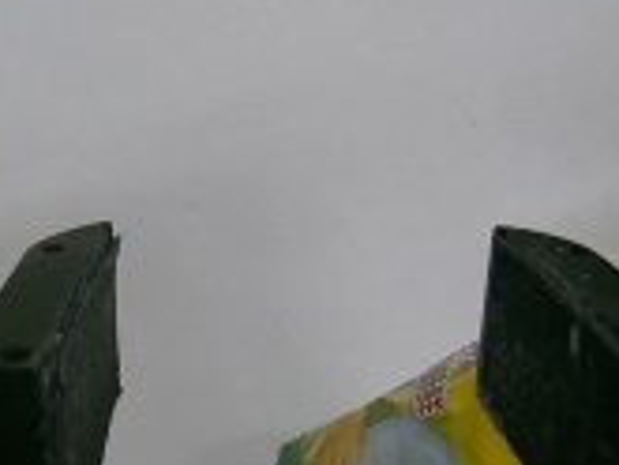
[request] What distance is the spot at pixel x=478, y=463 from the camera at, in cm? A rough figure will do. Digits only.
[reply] 15
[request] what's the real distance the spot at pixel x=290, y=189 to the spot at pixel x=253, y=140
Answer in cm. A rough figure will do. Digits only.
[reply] 2
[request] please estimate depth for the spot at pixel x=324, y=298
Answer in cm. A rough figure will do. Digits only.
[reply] 27
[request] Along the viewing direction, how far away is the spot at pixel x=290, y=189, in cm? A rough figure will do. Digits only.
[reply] 29
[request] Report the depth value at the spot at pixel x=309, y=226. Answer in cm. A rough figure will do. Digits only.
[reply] 29
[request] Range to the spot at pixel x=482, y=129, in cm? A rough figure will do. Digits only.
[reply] 37
